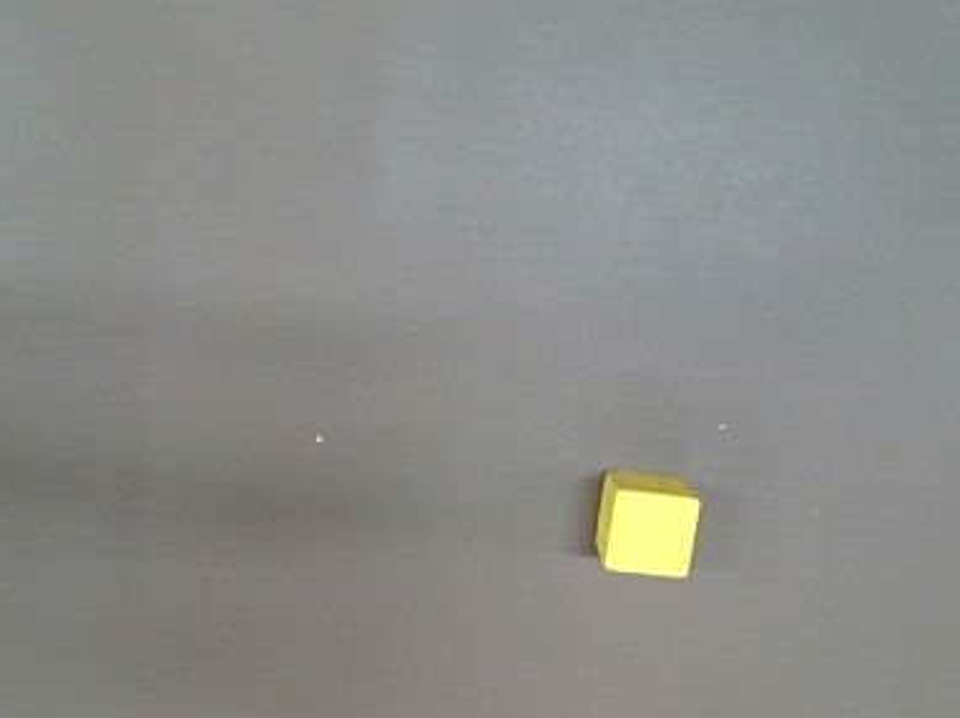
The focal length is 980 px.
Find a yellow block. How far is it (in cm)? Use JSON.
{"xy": [647, 513], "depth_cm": 56.3}
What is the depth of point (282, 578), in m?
0.631
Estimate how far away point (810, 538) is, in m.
0.608
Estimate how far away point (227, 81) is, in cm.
54.7
